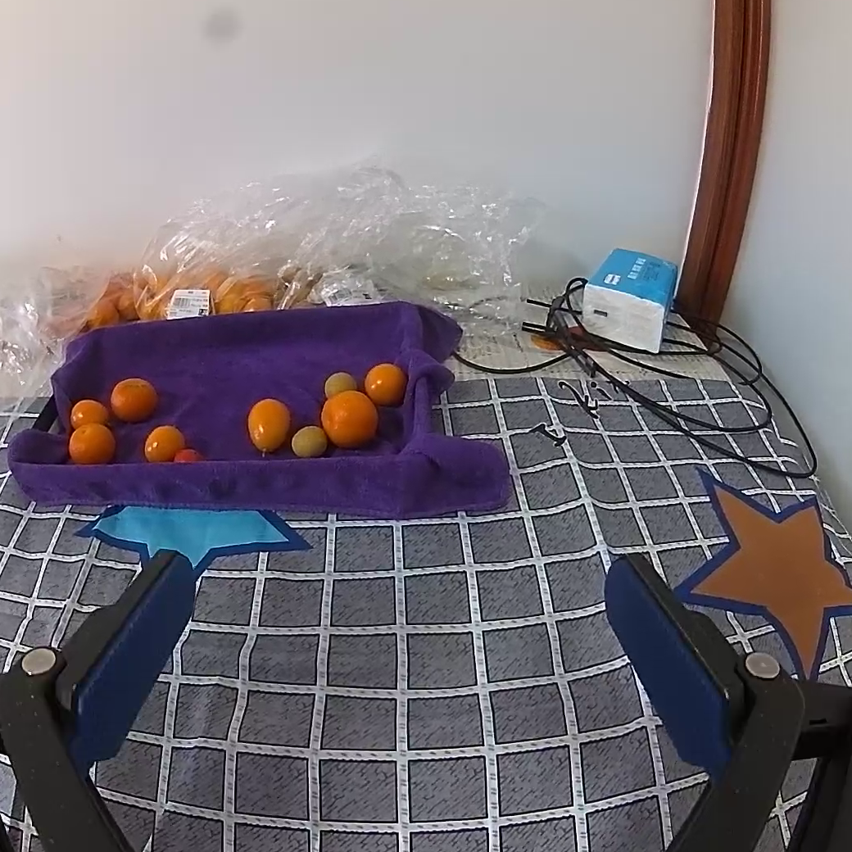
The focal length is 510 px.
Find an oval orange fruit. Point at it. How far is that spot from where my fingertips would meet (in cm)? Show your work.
Where the fingertips would meet: pixel (404, 554), depth ≈ 12.9 cm
Oval orange fruit: pixel (351, 413), depth ≈ 35.4 cm
Forward = object depth - fingertip depth = 35.4 - 12.9 = 22.5 cm
Right of the fingertips ≈ -3.5 cm
Down from the fingertips ≈ -3.8 cm
Total distance = sqrt(forward^2 + right^2 + down^2) = sqrt(22.5^2 + (-3.5)^2 + (-3.8)^2) = 23.1 cm
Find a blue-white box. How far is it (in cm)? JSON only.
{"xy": [628, 294], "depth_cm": 45.6}
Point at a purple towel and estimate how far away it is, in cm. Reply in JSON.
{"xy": [210, 369], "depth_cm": 45.3}
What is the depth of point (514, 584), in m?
0.282
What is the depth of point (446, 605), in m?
0.274
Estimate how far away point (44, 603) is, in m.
0.259
